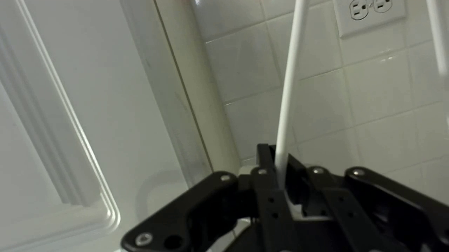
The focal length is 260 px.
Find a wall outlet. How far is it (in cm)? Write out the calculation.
Position in the image: (357, 18)
Endpoints: (336, 18), (399, 18)
Apparent size = 399 - 336 = 63 px
Actual size ~ 10.5 cm
Depth = focal length * actual size / apparent size = 260 * 10.5 / 63 = 43.3 cm
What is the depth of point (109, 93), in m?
0.143
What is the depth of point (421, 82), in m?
0.448
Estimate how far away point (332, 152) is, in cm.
47.5
